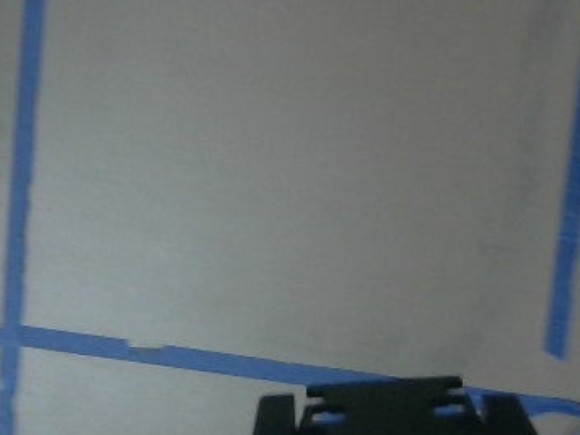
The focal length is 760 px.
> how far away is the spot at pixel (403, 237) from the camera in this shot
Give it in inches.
The camera is 13in from the spot at pixel (403, 237).
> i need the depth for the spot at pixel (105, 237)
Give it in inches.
Estimated at 14in.
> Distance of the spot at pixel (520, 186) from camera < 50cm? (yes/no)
Yes
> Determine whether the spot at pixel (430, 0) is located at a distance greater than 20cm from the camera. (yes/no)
Yes
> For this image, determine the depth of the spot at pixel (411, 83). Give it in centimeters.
Roughly 32cm from the viewpoint.
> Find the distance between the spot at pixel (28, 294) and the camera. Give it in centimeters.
The camera is 35cm from the spot at pixel (28, 294).
